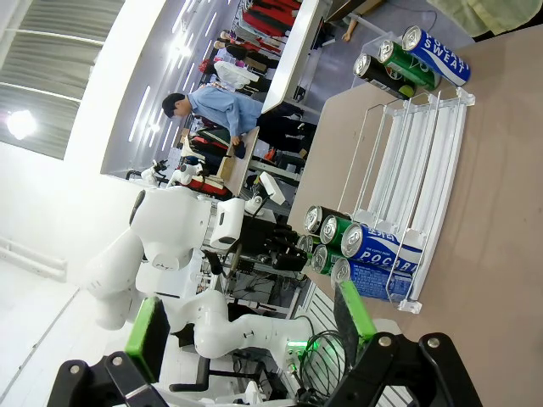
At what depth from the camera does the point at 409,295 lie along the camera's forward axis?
547mm

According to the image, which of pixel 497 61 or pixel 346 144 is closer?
pixel 497 61

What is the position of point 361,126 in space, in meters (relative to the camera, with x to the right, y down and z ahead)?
(0.318, -0.288, 0.978)

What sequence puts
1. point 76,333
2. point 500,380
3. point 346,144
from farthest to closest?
point 76,333 > point 346,144 > point 500,380

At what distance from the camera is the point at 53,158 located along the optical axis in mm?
3627

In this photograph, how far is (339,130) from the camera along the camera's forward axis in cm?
115.2

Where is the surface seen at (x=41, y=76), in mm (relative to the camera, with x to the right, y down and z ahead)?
(-3325, -2019, 3406)

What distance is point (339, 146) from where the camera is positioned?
1106 mm

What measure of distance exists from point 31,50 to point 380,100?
5065mm

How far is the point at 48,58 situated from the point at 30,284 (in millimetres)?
3345

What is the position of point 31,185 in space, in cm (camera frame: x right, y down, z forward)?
(-340.1, -39.8, 357.7)

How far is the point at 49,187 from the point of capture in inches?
144.10

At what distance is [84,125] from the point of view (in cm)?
367.9

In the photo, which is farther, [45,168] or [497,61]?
[45,168]

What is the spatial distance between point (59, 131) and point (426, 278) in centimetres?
469.0

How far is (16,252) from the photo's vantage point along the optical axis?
3616 millimetres

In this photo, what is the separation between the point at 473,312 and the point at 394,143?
1.626ft

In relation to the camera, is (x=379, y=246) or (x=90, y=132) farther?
(x=90, y=132)

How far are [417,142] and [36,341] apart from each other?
3.838 metres

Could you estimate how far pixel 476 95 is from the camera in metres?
0.513

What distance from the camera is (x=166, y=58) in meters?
4.371

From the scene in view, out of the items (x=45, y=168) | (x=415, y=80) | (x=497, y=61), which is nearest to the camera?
(x=497, y=61)

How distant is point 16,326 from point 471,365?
4.084 metres
